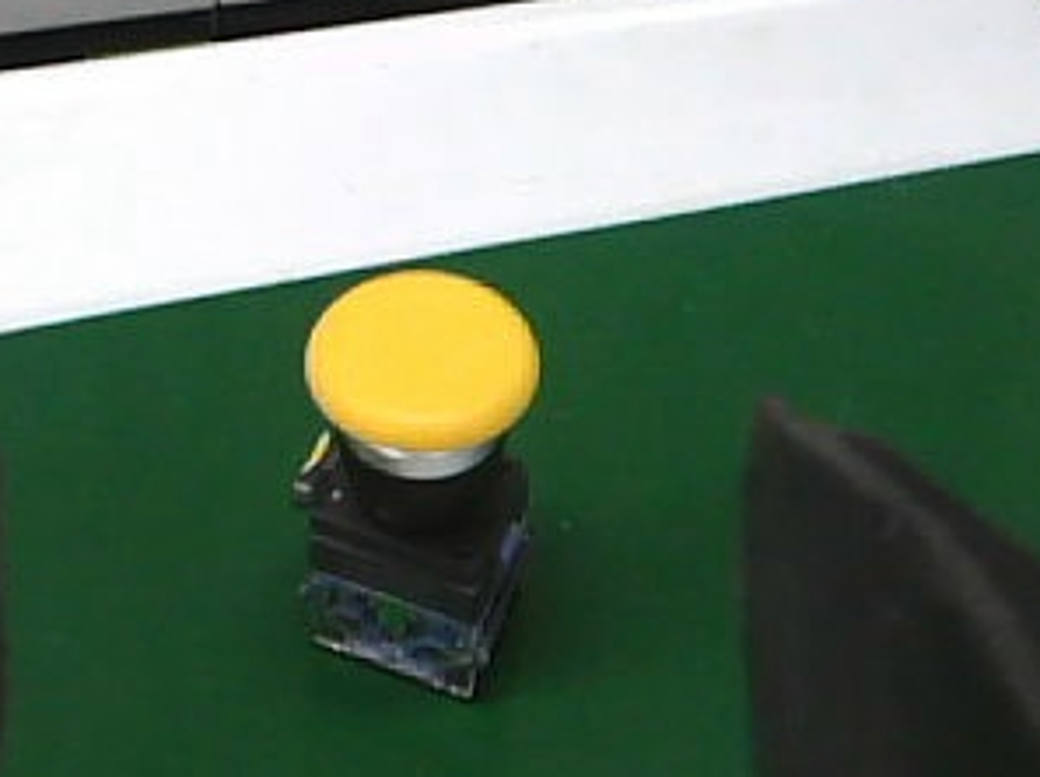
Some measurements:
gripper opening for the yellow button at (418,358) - 3.7 centimetres
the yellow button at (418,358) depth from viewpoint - 27.1 centimetres
